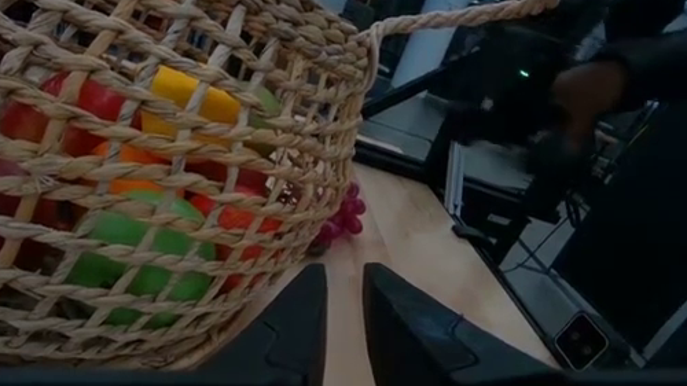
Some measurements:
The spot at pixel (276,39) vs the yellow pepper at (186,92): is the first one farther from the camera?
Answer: Yes
